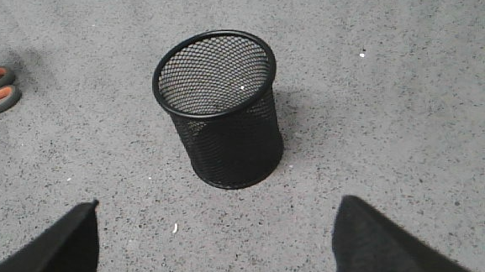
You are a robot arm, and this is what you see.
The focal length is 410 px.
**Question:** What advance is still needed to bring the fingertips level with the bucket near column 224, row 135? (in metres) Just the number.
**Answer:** 0.162

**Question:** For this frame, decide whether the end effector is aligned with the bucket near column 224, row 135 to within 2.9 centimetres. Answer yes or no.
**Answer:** No

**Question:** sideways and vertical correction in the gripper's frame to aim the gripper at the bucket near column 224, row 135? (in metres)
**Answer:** right by 0.005 and down by 0.040

